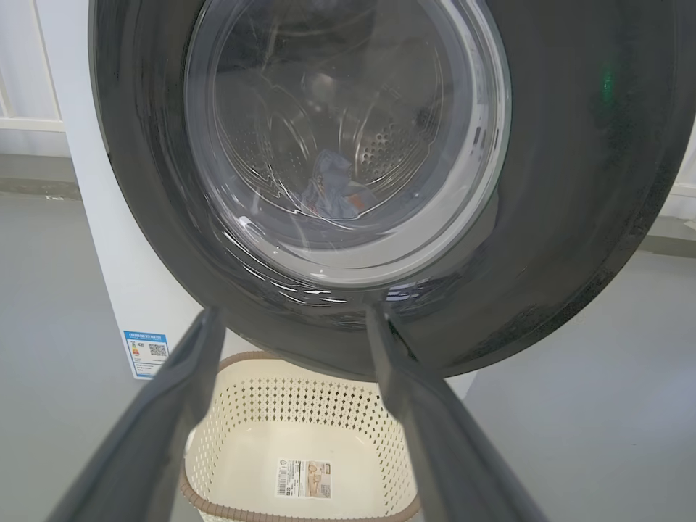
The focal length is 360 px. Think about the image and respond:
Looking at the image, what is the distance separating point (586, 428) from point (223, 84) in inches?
30.10

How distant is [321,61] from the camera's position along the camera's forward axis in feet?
1.156

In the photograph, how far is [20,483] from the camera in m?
0.408

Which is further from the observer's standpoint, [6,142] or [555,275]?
[6,142]

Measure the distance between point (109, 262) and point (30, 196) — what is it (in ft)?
2.911

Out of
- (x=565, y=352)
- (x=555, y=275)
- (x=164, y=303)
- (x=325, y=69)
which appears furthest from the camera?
(x=565, y=352)

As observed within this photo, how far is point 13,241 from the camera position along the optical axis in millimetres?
785

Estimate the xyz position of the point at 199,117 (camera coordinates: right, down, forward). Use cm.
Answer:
(-15.5, -15.0, 35.0)

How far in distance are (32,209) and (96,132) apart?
2.909 ft

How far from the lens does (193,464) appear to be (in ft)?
1.291

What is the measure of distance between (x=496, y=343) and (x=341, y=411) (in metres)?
0.328

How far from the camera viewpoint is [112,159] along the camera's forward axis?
324mm

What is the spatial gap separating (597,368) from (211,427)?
2.483 ft

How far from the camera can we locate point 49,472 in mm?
427

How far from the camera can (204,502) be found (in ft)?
1.080

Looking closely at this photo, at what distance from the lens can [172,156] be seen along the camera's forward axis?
0.347m

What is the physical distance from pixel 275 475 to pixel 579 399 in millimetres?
565

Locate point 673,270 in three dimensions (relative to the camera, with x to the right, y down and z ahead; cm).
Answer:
(105.1, 3.1, 123.5)

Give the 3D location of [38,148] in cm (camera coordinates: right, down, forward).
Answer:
(-98.5, -36.1, 99.3)

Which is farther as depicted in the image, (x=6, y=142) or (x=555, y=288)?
(x=6, y=142)

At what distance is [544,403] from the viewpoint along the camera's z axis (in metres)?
0.676

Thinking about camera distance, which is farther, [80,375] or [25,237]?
[25,237]

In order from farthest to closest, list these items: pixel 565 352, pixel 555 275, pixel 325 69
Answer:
pixel 565 352 > pixel 325 69 > pixel 555 275
